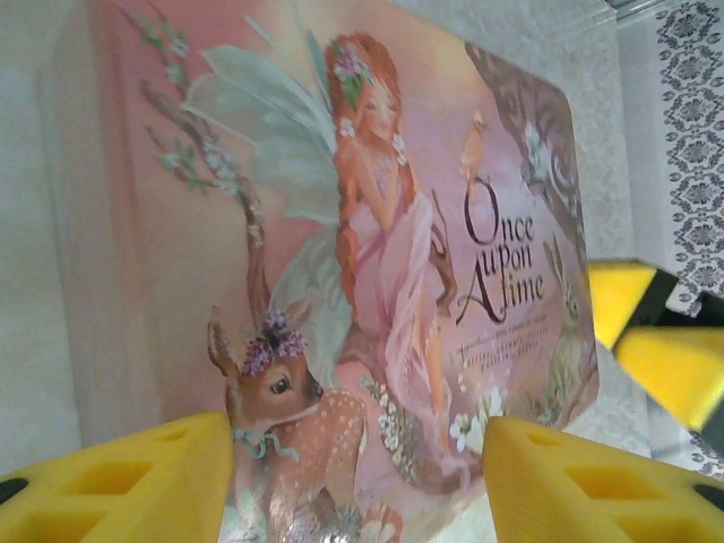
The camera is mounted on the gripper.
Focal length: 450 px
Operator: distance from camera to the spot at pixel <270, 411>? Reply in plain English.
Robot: 10.5 centimeters from the camera.
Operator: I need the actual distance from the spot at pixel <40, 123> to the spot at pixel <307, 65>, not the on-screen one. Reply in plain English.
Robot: Estimated: 9.8 centimeters.
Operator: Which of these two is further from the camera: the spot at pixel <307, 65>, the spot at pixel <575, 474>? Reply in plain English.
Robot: The spot at pixel <307, 65>, by depth.
